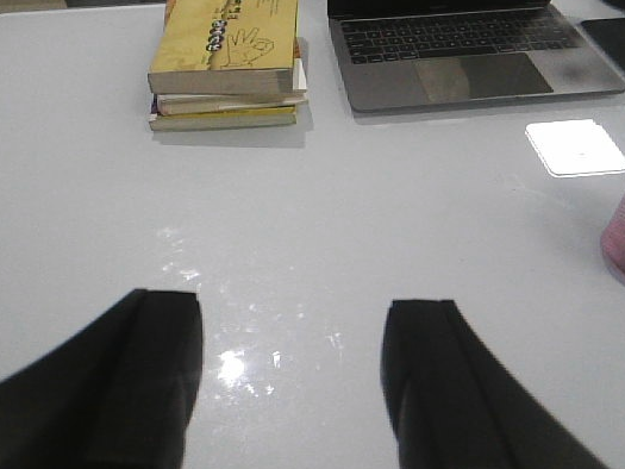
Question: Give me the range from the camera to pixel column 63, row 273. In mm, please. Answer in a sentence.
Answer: The depth is 476 millimetres.

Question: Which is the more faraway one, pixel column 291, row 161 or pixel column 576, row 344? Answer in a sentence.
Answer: Pixel column 291, row 161 is the more distant one.

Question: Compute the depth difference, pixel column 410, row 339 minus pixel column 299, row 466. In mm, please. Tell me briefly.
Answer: -273 millimetres.

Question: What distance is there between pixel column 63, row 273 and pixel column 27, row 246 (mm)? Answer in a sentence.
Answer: My estimate is 49 millimetres.

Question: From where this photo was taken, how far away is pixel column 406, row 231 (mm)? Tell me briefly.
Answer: About 508 millimetres from the camera.

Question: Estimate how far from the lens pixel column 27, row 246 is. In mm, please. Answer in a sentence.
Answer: The camera is 496 millimetres from pixel column 27, row 246.

